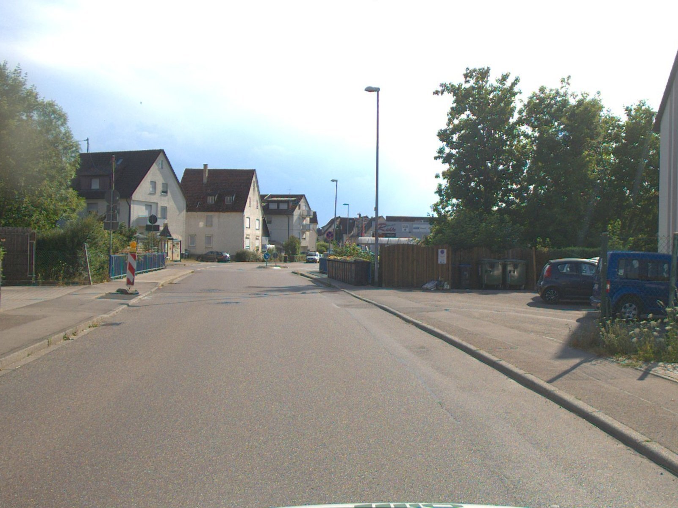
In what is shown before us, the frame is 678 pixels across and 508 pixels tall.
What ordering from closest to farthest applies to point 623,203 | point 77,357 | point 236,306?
point 77,357 < point 236,306 < point 623,203

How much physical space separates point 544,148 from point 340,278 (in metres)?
14.0

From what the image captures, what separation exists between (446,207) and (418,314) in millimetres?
27899

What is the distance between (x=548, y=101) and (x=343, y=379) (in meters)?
34.7

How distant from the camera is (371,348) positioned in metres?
11.5

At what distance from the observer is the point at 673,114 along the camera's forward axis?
27.2 meters

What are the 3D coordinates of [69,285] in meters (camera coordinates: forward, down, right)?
(25.36, 1.09, -9.76)

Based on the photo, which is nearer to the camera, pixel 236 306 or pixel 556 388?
pixel 556 388

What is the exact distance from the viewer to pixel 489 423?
6.57 metres

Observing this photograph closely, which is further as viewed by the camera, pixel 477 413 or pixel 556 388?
pixel 556 388

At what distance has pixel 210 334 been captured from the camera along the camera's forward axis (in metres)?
13.6

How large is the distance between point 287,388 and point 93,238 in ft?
72.2

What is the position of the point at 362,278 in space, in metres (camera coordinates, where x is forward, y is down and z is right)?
(29.27, 1.01, 1.00)

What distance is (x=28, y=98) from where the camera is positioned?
40.4m

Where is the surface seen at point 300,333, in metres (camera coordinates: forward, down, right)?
(13.39, 1.48, -0.75)

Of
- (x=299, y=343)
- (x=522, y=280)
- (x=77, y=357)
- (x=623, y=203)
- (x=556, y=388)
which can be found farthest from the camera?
(x=623, y=203)

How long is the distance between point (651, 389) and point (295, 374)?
437 cm

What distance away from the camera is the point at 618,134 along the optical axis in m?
42.1

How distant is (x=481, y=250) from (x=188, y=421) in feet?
86.1

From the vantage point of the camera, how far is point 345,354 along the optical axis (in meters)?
10.7

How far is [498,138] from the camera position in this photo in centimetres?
4155

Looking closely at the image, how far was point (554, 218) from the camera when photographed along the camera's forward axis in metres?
36.7
